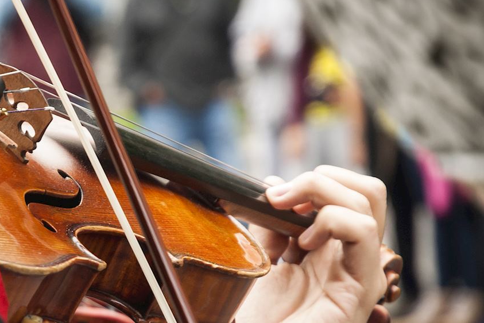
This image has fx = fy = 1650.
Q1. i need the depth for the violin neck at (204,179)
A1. 1.27 metres

